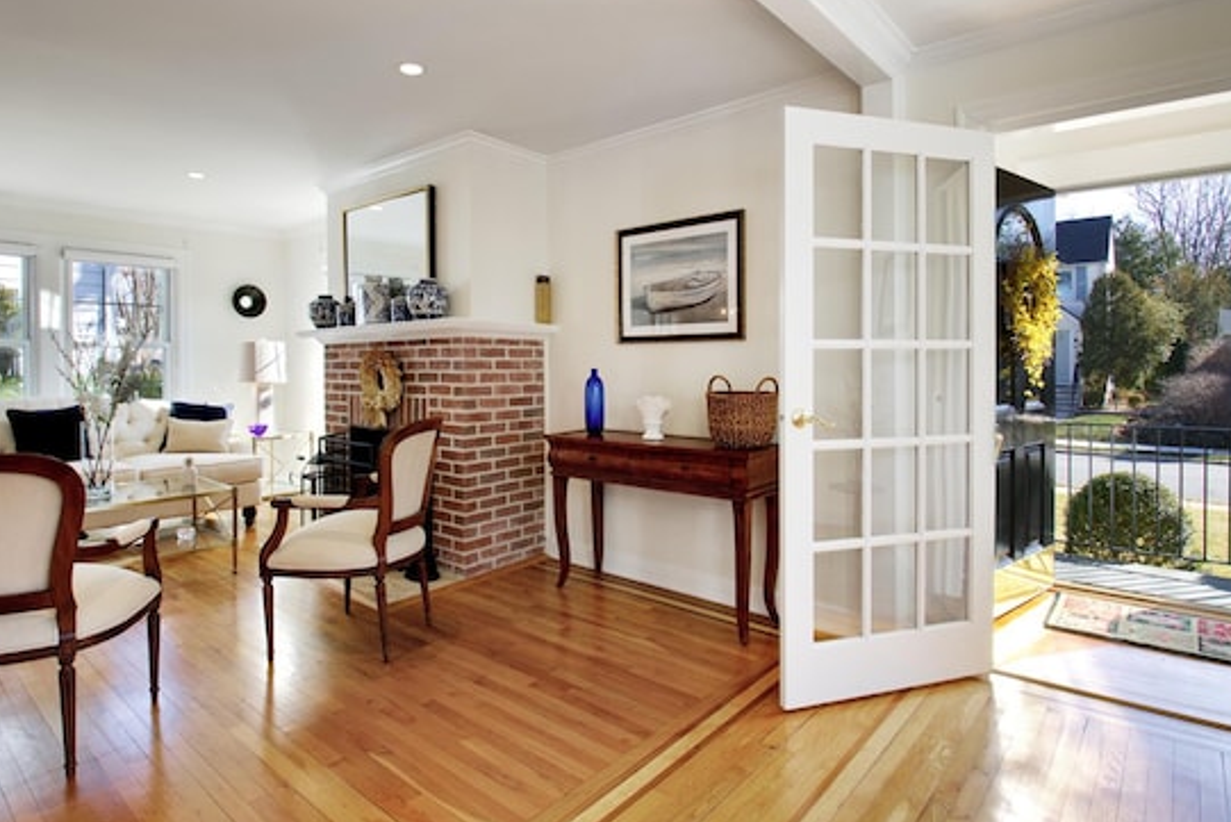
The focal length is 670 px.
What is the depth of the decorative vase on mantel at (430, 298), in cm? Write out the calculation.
Edges: (405, 298), (449, 298)
Actual size ≈ 25.3 cm
Size in pixels = 449 - 405 = 44 px
Distance from the camera = focal length * actual size / size in pixels = 670 * 25.3 / 44 = 385.2 cm
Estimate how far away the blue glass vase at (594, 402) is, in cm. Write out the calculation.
Edges: (594, 368), (594, 437)
Actual size ≈ 36.6 cm
Size in pixels = 437 - 368 = 69 px
Distance from the camera = focal length * actual size / size in pixels = 670 * 36.6 / 69 = 355.4 cm
